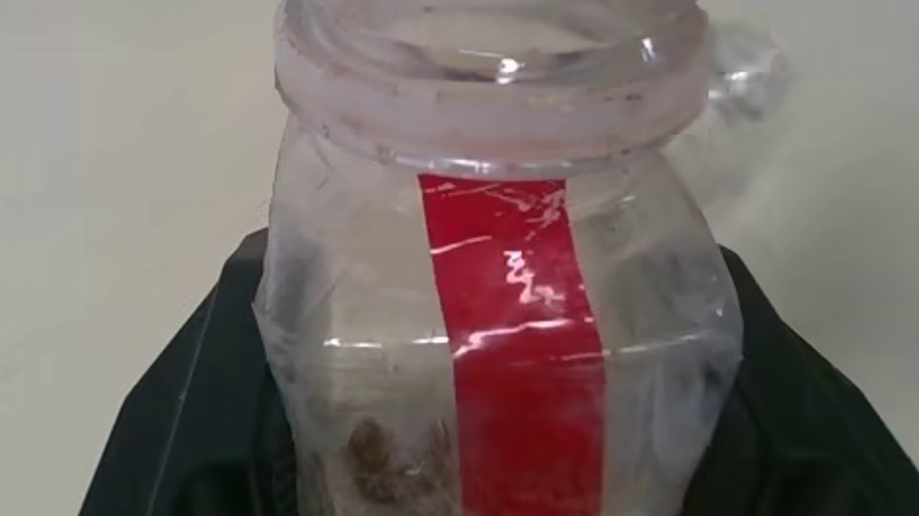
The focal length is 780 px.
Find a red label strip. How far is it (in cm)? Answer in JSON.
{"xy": [520, 326], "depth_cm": 6.0}
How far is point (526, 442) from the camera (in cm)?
6.1
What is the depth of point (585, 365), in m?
0.059
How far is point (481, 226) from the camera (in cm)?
6.5
